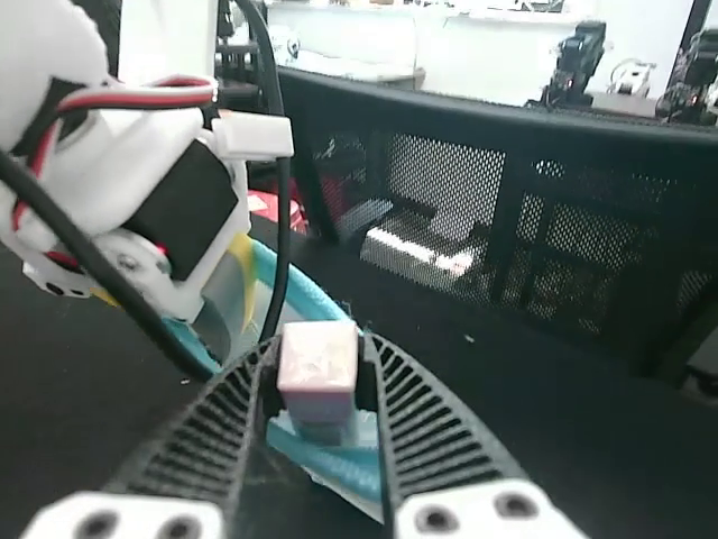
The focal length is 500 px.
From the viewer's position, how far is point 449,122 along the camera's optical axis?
1.389 feet

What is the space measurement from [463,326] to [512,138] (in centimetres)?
15.5

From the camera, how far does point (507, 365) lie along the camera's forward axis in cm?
37.3

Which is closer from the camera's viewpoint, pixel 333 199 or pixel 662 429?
pixel 662 429

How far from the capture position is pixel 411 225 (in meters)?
0.525

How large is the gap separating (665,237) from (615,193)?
0.170 ft

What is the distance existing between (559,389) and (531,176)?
17.3cm

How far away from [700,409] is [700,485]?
0.067 m

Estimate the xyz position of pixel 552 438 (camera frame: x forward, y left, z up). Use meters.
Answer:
(0.320, -0.116, -0.106)

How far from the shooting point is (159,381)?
1.133ft

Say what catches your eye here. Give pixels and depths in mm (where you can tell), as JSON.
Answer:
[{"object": "black mesh barrier", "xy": [505, 236]}, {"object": "small pinkish-white eraser", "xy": [318, 365], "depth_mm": 122}]

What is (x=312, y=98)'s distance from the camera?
19.18 inches

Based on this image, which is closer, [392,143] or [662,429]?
[662,429]

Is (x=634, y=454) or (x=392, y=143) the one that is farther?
(x=392, y=143)

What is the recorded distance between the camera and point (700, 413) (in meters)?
0.343

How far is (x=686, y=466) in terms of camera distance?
0.308 metres

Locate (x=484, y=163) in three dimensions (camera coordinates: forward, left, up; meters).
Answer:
(0.436, -0.099, 0.092)

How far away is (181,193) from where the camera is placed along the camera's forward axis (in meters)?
0.164
